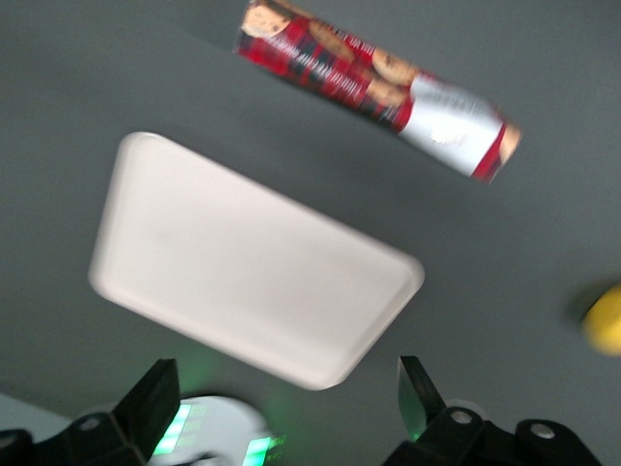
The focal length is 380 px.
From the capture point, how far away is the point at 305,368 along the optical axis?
1.847ft

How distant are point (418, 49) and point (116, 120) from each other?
33.1cm

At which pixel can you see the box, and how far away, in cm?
(368, 83), 32.6 cm

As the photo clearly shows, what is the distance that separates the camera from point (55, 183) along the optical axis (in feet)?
1.537

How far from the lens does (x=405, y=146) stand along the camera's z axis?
15.60 inches

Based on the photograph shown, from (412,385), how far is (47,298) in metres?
0.611

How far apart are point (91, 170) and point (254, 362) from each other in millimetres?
345

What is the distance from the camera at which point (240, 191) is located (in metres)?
0.441

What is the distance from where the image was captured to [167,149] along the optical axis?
1.398 ft

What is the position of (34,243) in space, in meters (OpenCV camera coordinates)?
(-0.383, 0.007, 0.513)

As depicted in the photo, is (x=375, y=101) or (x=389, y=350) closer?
(x=375, y=101)

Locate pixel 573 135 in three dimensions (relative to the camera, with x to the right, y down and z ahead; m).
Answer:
(0.261, -0.103, 0.375)

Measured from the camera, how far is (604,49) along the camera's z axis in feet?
1.121

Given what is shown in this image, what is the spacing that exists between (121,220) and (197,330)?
0.188 meters

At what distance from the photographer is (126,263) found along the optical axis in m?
0.508

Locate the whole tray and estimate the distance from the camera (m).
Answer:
[252,258], 0.486 m

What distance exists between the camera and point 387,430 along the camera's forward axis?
608 millimetres

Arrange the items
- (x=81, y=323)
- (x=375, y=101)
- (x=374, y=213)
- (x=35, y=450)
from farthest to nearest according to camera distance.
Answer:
1. (x=81, y=323)
2. (x=374, y=213)
3. (x=375, y=101)
4. (x=35, y=450)

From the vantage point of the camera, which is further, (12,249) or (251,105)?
(12,249)
